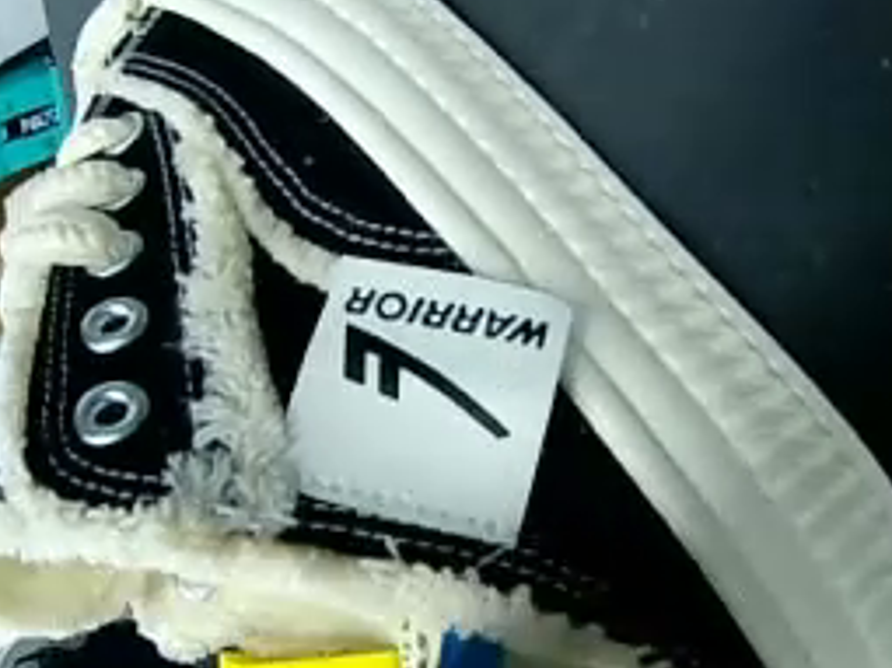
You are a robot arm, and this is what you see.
I want to know how far the shoe is from the camera. -> 91 mm
I'm about to grab the white tag. How wide is it? -> 35 mm
How far is the white tag at (428,375) away from the shoe at (708,599)? -> 48 mm
Depth of the white tag from the viewer? -> 98 mm
